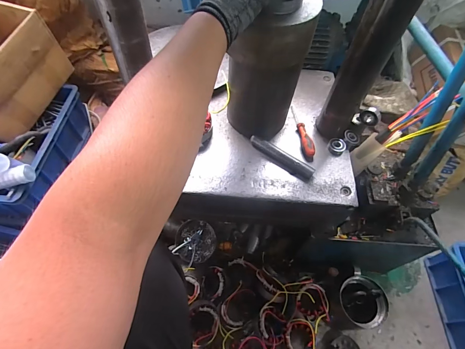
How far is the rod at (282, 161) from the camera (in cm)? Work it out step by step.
Edge pixels: (250, 140), (312, 176)
True span across the line of sight ≈ 14.4 cm
Apparent span = √((312 − 250)² + (176 − 140)²) = 72 px
Focal length ≈ 280 px
Depth = focal length × true span / apparent span = 280 × 14.4 / 72 = 56.0 cm
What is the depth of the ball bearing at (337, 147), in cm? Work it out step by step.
Edge pixels: (327, 147), (346, 147)
True span across the line of sight ≈ 3.8 cm
Apparent span = 346 − 327 = 19 px
Depth = focal length × true span / apparent span = 280 × 3.8 / 19 = 56.0 cm
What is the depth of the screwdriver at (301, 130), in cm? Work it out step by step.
Edge pixels: (292, 105), (307, 161)
True span across the line of sight ≈ 12.4 cm
Apparent span = √((307 − 292)² + (161 − 105)²) = 58 px
Depth = focal length × true span / apparent span = 280 × 12.4 / 58 = 59.9 cm
